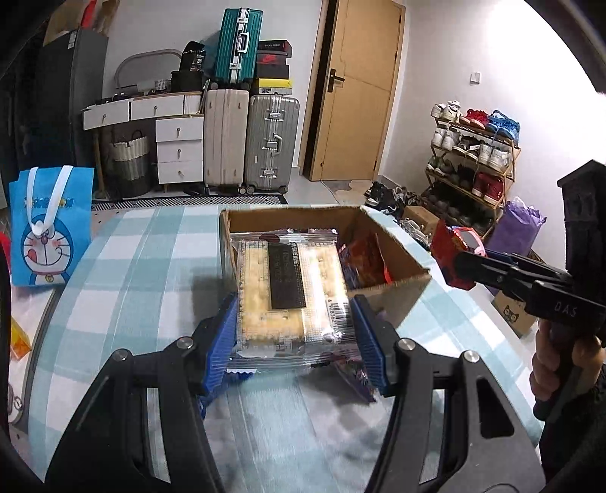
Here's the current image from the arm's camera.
How much farther the point at [363, 131] is than the point at [357, 44] from the camera: 2.2 feet.
Out of the point at [106, 194] and the open cardboard box @ [394, 284], the one further from the camera is the point at [106, 194].
The camera sees the point at [375, 165] at a depth of 9.2 feet.
Of the point at [246, 186] and the point at [407, 358], the more distant from the viewpoint is the point at [246, 186].
Looking through the camera, the point at [136, 205] is about 5.4 feet away.
distance from the point at [363, 131] to the open cardboard box @ [394, 284] is roughly 8.8 feet
A string stretched from the point at [407, 358] to the point at [136, 205] would measure 7.0 feet.
Between the point at [246, 186] and the point at [106, 194], the distance is 4.7 feet.
